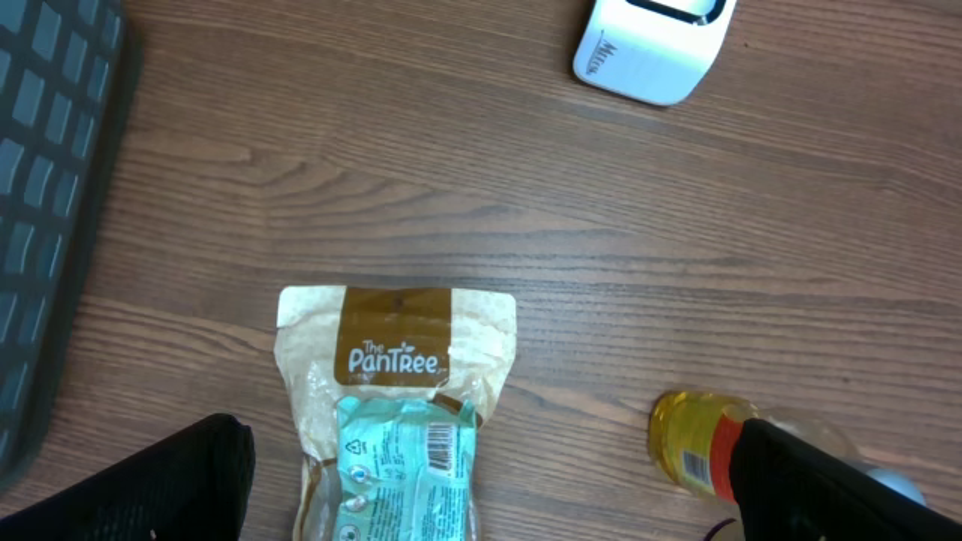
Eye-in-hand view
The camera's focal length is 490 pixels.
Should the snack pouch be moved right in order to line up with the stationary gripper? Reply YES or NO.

YES

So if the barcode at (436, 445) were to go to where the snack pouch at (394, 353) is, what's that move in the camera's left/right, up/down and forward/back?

left by 28mm / up by 46mm / forward by 28mm

